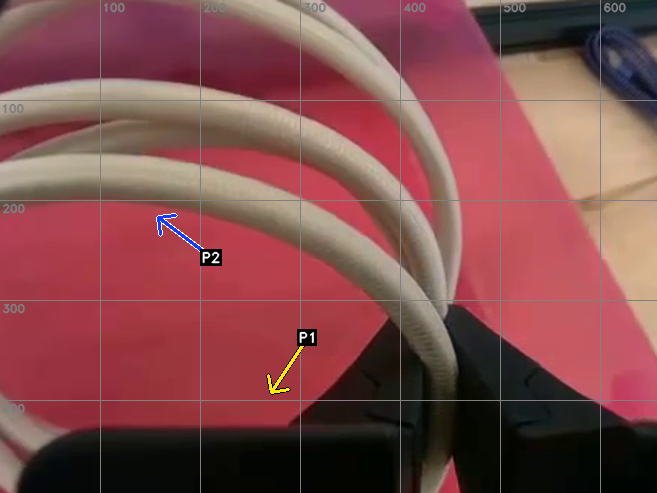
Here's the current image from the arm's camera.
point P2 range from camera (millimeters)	203
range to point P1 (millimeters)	185
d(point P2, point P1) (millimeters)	82
